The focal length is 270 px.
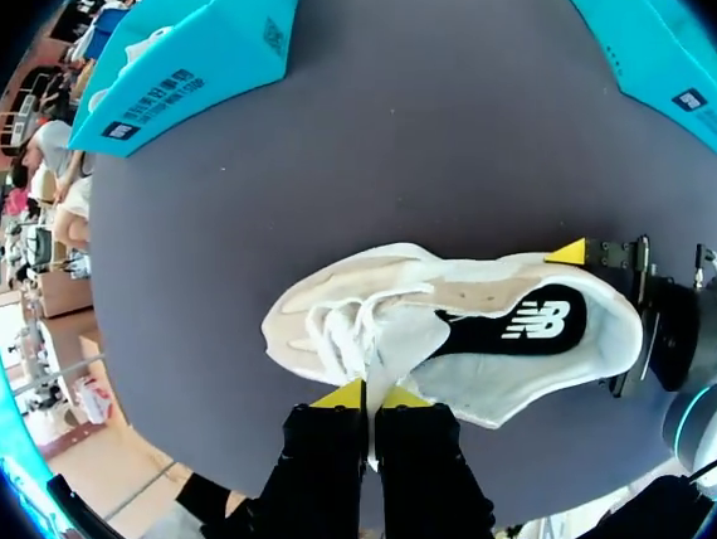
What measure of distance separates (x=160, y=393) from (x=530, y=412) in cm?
57.3

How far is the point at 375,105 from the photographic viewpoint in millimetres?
218

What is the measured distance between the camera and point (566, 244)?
0.629 feet

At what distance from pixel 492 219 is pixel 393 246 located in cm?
9.1

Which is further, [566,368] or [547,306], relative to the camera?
[547,306]

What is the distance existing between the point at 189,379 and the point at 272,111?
1.239ft

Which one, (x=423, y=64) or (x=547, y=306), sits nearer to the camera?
(x=547, y=306)

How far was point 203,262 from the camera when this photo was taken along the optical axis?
0.924ft

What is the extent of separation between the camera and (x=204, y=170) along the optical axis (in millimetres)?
269

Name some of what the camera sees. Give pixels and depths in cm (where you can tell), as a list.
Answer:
- shoe tongue (377, 345)
- black insole (526, 326): 17.6 cm

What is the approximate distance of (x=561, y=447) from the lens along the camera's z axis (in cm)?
20.4

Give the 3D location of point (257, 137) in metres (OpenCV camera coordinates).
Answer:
(-0.111, -0.142, 0.249)

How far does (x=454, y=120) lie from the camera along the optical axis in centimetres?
20.4

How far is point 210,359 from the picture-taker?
297mm

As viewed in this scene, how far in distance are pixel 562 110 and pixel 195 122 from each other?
0.437 meters

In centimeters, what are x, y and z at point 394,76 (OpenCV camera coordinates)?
(3.2, -19.1, 21.0)

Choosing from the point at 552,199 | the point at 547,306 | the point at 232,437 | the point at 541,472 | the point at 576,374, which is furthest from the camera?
the point at 232,437

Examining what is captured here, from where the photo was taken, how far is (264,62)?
0.202 meters
